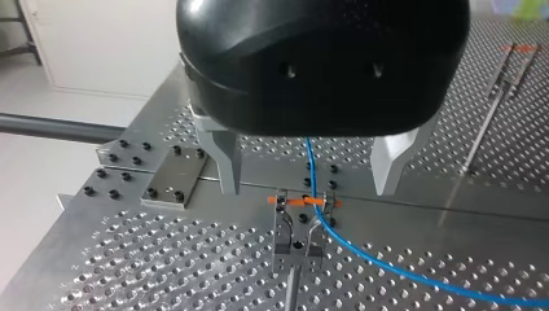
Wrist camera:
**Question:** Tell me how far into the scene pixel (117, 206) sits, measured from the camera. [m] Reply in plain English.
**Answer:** Around 0.43 m.

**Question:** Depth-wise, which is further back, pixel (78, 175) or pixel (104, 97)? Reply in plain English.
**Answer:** I think pixel (104, 97).

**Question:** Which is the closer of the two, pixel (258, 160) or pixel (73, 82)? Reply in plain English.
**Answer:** pixel (258, 160)

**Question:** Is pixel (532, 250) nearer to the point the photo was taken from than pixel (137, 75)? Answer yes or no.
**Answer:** yes

